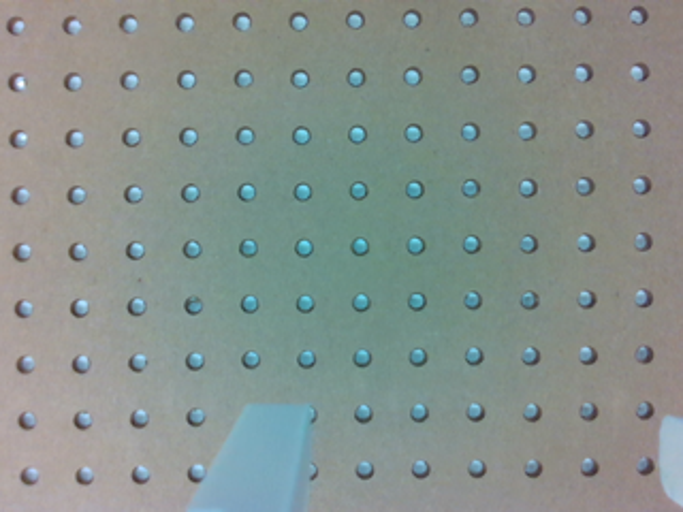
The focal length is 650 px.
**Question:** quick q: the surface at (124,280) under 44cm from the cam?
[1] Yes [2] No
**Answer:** 1

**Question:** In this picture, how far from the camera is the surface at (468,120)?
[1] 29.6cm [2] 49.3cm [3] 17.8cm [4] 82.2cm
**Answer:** 1

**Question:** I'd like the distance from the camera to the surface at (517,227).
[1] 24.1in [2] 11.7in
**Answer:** 2

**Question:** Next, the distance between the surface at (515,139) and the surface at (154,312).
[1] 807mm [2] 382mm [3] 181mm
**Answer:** 3

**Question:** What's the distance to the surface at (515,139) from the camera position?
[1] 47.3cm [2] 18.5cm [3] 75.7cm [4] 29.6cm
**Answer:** 4

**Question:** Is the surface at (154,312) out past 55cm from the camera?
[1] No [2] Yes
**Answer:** 1

